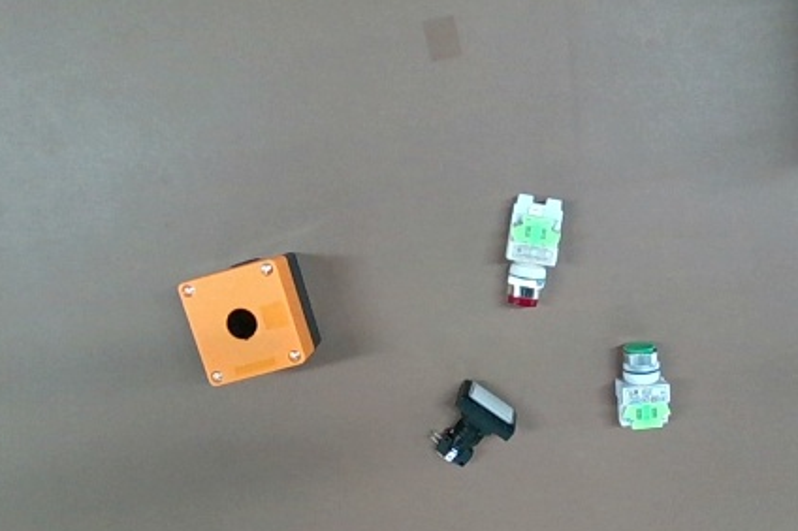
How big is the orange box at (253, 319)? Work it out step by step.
Real span: about 8.2 cm
Edge pixels: (195, 338), (308, 302)
Span in the image = sqrt((308 - 195)^2 + (338 - 302)^2) = 119 px
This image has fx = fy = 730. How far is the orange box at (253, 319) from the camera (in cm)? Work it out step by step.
Distance = focal length * real span / span in the image = 730 * 8.2 / 119 = 50.3 cm
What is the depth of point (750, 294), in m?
0.577
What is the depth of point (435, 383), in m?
0.585
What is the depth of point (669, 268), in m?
0.572
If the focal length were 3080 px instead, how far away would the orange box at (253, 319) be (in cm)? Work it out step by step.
Distance = focal length * real span / span in the image = 3080 * 8.2 / 119 = 212.2 cm
